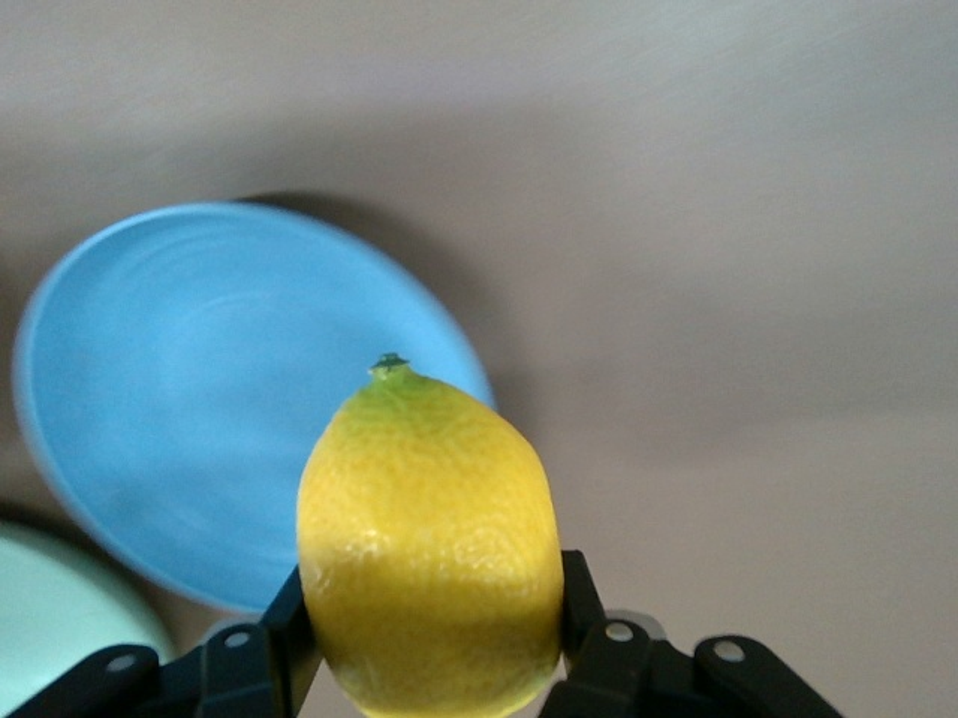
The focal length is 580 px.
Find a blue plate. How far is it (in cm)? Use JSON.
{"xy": [195, 344], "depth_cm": 25.0}
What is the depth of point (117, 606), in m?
0.296
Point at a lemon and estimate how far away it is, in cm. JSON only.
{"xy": [427, 537], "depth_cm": 11.5}
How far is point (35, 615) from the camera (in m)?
0.315
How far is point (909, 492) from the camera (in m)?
0.258
